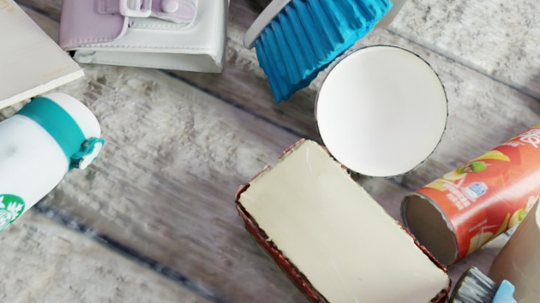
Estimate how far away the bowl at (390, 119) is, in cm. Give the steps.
Edges: (315, 109), (448, 109)
Physical span ≈ 12.0 cm
Span in the image = 448 - 315 = 133 px
Focal length ≈ 790 px
Distance = focal length × physical span / span in the image = 790 × 12.0 / 133 = 71.3 cm
